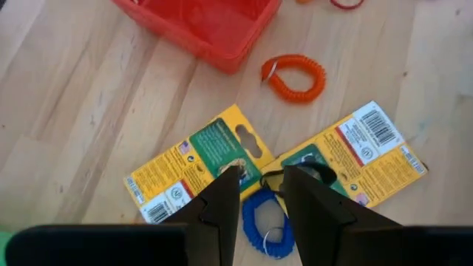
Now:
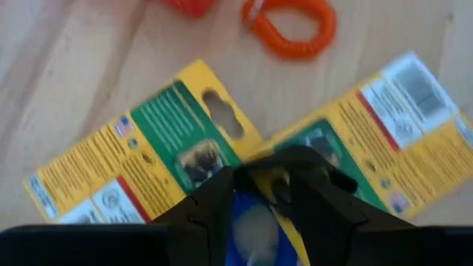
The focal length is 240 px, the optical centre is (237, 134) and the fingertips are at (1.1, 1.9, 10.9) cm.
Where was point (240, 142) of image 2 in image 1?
[259, 159]
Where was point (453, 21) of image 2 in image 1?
[407, 77]
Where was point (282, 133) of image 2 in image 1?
[286, 154]
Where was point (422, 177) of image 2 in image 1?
[378, 183]
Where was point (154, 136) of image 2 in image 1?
[204, 154]
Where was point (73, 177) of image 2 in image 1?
[153, 179]
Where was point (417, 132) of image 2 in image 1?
[376, 154]
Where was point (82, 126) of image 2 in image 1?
[155, 146]
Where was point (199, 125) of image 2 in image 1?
[233, 148]
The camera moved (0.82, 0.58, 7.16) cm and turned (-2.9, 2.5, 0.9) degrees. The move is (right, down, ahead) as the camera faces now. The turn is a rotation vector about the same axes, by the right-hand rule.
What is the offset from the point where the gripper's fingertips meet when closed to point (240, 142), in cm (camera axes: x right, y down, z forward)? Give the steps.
Match in image 1: (259, 159)
Lens distortion: small
Corrected for the turn = (259, 159) rotated by (2.9, -2.5, -0.9) degrees = (249, 146)
Shift in x = 249 - 240 = 9 px, too small to triangulate
Depth ≈ 12.6 cm
Right of the camera = (x - centre x) * depth / focal length = (240 - 237) * 12.6 / 240 = 0.2 cm
Down from the camera = (y - centre y) * depth / focal length = (142 - 134) * 12.6 / 240 = 0.4 cm
Offset = (right, down, depth) - fingertips = (0.2, 0.4, 12.6) - (1.1, 1.9, 10.9) = (-0.9, -1.5, 1.7) cm
If I closed now, would that point be between the fingertips? no
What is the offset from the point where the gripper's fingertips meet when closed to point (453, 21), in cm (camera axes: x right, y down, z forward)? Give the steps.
Match in image 1: (407, 77)
Lens distortion: small
Corrected for the turn = (407, 77) rotated by (2.9, -2.5, -0.9) degrees = (393, 63)
Shift in x = 393 - 453 = -60 px
Pixels from centre = 393 - 237 = 156 px
Depth = (focal length * move right - pixels from centre * move ahead) / shift = (240 * 0.82 - 156 * 7.16) / (-60) = (196.8 - 1116.96) / (-60) = -920.16 / (-60) = 15.3 cm
Right of the camera = (x - centre x) * depth / focal length = (453 - 237) * 15.3 / 240 = 13.8 cm
Down from the camera = (y - centre y) * depth / focal length = (21 - 134) * 15.3 / 240 = -7.2 cm
Offset = (right, down, depth) - fingertips = (13.8, -7.2, 15.3) - (1.1, 1.9, 10.9) = (12.7, -9.1, 4.4) cm
If I closed now, would that point be between the fingertips? no
